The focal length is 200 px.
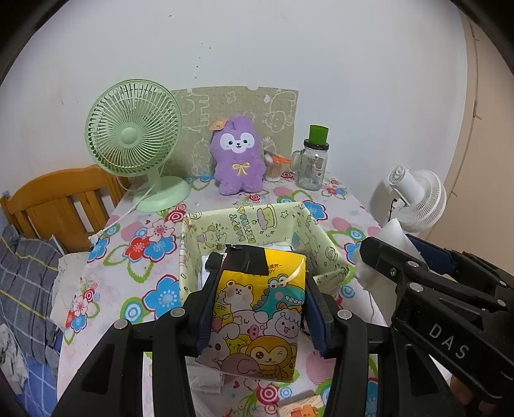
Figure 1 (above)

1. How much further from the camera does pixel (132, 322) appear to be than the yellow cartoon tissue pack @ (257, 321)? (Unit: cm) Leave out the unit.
14.2
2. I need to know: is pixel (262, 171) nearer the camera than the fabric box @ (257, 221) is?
No
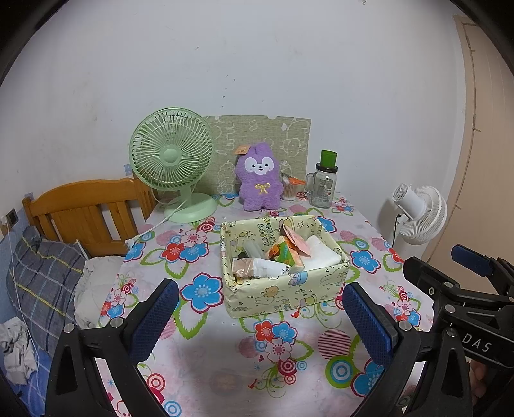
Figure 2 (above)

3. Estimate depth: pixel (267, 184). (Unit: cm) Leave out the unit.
59.1
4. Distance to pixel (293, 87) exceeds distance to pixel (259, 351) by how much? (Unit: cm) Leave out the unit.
28.3
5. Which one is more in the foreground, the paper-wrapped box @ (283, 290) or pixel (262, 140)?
paper-wrapped box @ (283, 290)
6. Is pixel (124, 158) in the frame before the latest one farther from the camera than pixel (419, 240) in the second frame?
No
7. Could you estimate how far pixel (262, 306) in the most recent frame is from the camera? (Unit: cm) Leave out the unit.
28.5
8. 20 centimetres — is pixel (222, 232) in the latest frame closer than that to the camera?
No
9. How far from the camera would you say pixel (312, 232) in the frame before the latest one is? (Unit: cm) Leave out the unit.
28.8
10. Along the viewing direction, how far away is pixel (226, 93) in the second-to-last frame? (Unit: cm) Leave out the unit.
47.0
